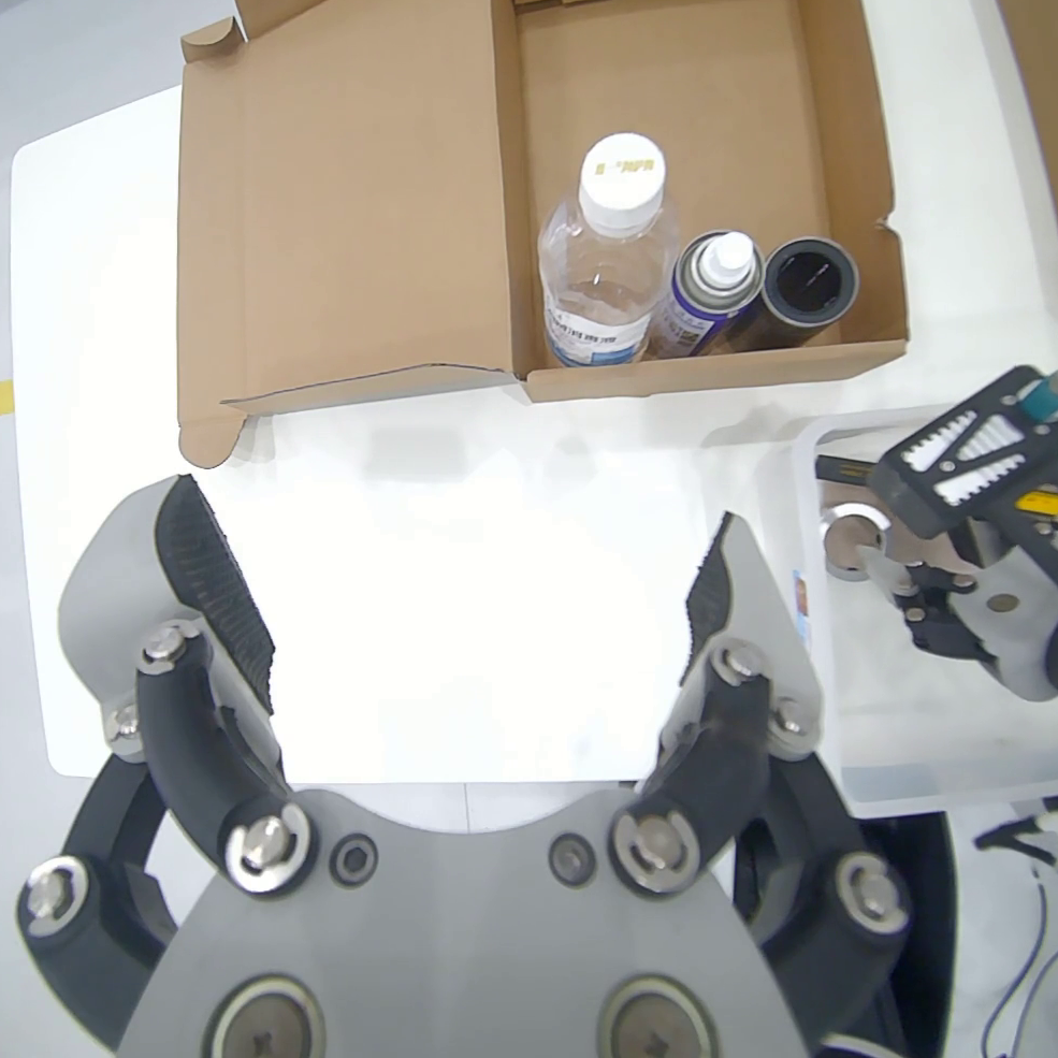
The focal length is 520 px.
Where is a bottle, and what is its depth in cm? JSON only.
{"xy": [610, 243], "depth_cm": 20.7}
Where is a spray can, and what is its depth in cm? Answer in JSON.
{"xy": [715, 281], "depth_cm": 24.8}
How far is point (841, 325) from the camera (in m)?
0.327
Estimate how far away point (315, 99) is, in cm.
36.2
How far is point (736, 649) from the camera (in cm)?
8.7
